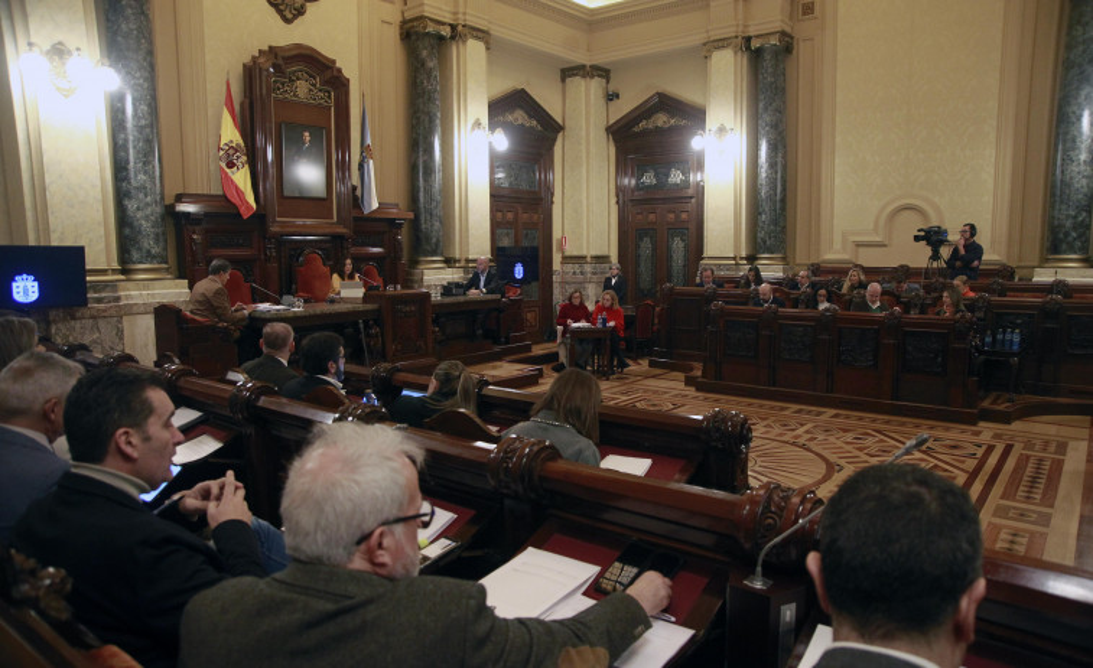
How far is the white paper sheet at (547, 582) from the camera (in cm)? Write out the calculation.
Endpoints: (496, 614), (577, 560)
Physical span ≈ 22.0 cm
Apparent span = √((577 - 496)² + (614 - 560)²) = 97 px
Focal length ≈ 750 px
Depth = focal length × physical span / apparent span = 750 × 22.0 / 97 = 170.1 cm
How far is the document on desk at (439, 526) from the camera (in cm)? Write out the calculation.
Endpoints: (446, 509), (423, 547)
Physical span ≈ 12.4 cm
Apparent span = √((446 - 423)² + (547 - 509)²) = 44 px
Depth = focal length × physical span / apparent span = 750 × 12.4 / 44 = 211.4 cm
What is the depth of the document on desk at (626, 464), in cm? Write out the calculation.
Endpoints: (600, 462), (650, 468)
Physical span ≈ 19.8 cm
Apparent span = √((650 - 600)² + (468 - 462)²) = 50 px
Depth = focal length × physical span / apparent span = 750 × 19.8 / 50 = 297.0 cm
